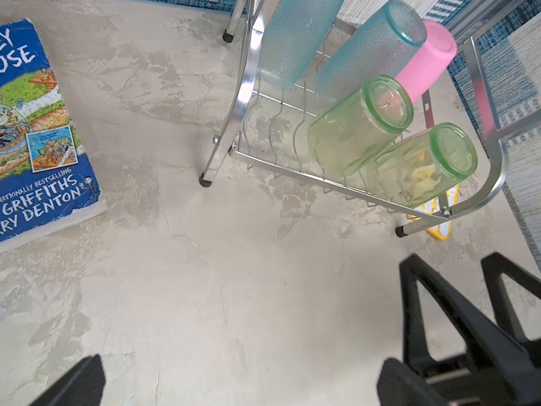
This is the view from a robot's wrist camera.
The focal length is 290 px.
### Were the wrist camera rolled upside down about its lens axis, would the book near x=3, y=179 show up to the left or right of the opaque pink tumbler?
right

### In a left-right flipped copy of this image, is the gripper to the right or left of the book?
left

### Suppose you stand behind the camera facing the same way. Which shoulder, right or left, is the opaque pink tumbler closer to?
right

